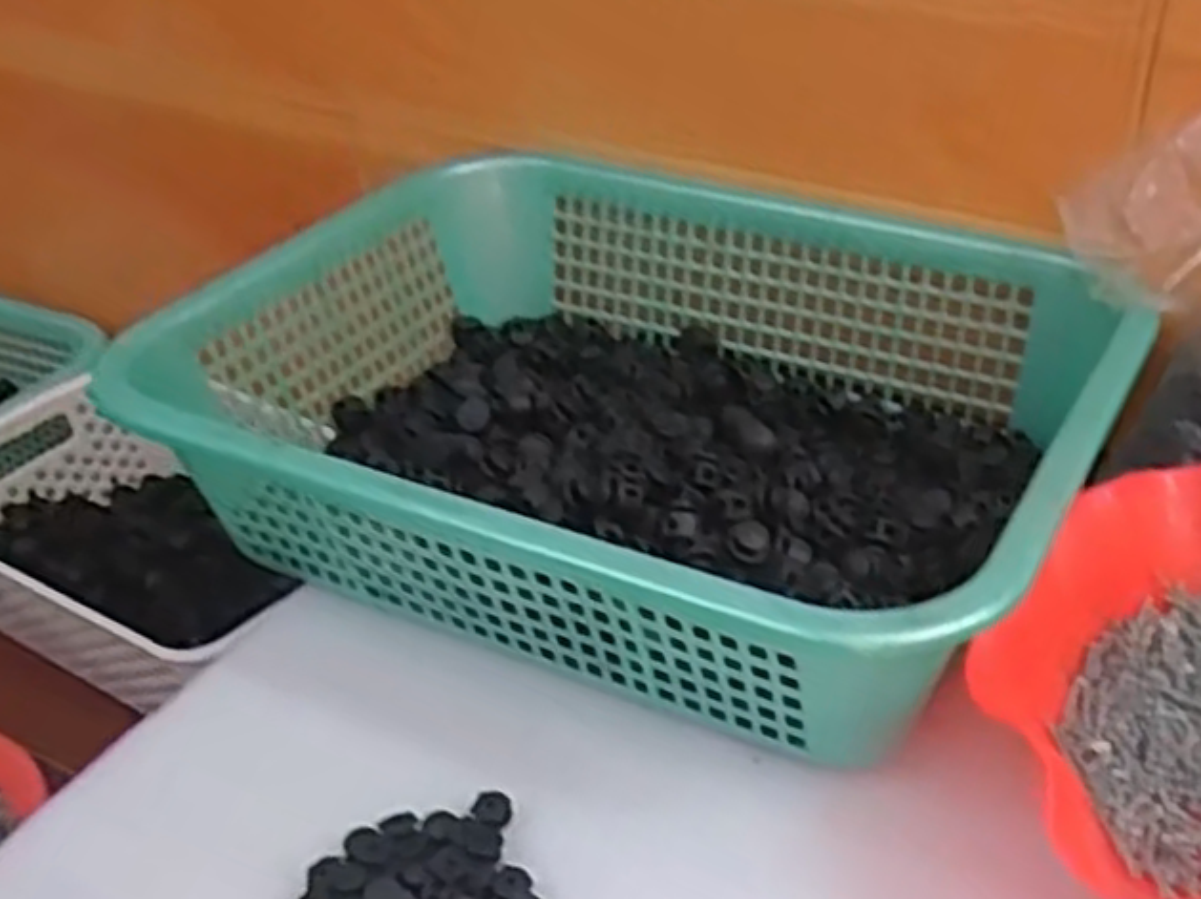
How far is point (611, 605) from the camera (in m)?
0.508
